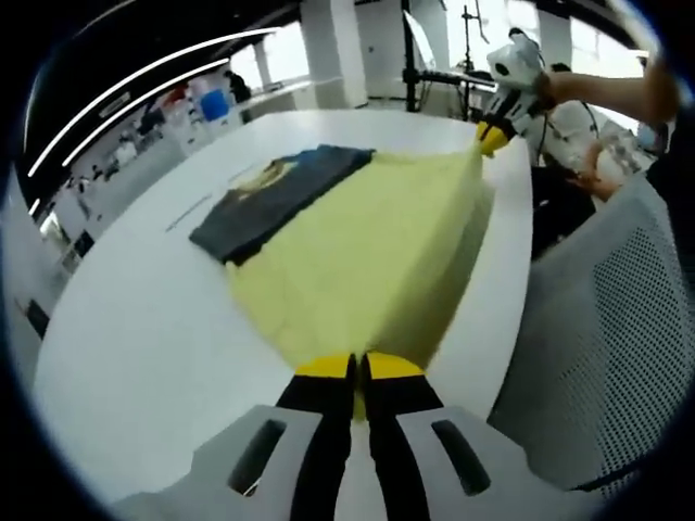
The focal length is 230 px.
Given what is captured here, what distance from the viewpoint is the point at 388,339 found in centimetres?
13.8

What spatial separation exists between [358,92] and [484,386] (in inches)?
185.41

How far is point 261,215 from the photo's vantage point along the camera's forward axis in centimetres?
31.1

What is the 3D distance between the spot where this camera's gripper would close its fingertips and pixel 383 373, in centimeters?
3.9

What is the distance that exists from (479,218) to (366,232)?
0.146 m

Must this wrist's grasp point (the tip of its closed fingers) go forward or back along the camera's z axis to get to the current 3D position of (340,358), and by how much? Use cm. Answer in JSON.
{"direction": "back", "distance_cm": 2.1}

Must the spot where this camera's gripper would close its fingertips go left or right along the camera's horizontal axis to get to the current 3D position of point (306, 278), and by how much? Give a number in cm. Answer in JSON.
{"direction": "left", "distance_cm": 4.8}

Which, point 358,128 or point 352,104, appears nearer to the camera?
point 358,128

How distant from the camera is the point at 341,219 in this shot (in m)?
0.286

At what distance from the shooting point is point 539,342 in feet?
0.467

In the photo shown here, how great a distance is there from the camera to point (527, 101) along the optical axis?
7.71 inches

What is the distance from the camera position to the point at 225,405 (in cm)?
14.5

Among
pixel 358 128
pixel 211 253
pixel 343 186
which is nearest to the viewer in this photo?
pixel 211 253

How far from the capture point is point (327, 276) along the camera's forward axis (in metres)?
0.228

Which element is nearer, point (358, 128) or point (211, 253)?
point (211, 253)

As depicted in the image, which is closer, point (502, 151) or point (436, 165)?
point (436, 165)

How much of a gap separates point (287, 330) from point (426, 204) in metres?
0.220

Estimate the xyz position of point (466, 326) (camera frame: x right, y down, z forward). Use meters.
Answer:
(0.094, 0.061, 0.176)

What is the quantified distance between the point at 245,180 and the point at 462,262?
0.425 metres

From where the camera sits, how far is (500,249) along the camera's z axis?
8.85 inches

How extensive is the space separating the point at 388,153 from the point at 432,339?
336 millimetres

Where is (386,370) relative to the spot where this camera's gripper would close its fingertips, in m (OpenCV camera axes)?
(0.015, 0.000, -0.033)

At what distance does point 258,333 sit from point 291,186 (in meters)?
0.251

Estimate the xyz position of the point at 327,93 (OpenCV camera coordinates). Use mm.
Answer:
(-534, -2899, 3383)

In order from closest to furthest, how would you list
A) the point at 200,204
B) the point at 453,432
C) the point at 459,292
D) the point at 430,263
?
the point at 453,432, the point at 459,292, the point at 430,263, the point at 200,204

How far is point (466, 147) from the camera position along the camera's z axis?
0.414 m

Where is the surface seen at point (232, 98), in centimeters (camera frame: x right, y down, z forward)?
(-189.1, -239.4, 252.4)
